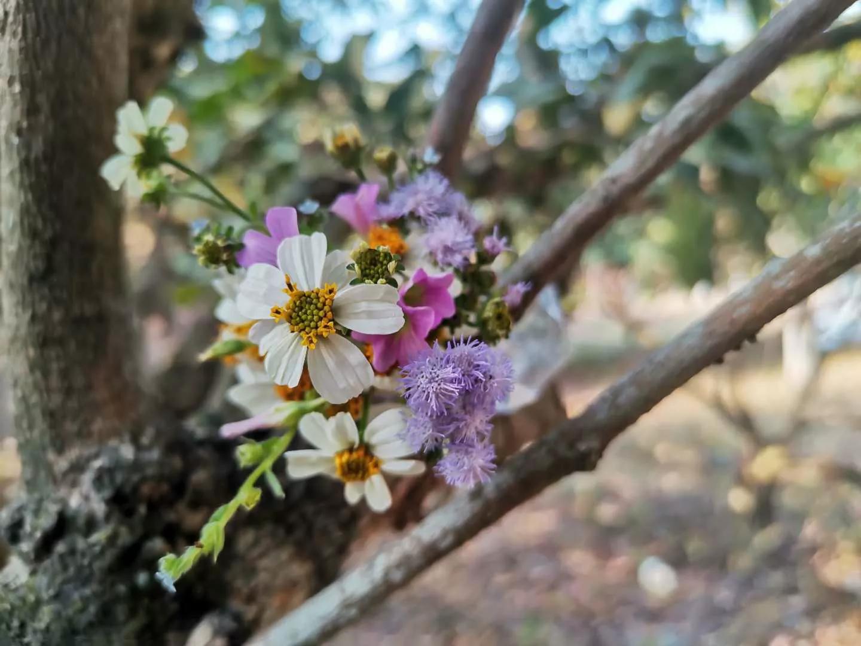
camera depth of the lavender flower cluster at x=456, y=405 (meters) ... 0.161
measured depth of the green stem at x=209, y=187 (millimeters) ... 195
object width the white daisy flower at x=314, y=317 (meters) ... 0.030
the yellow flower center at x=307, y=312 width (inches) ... 0.5
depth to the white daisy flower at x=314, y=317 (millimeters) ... 153
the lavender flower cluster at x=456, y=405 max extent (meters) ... 0.028
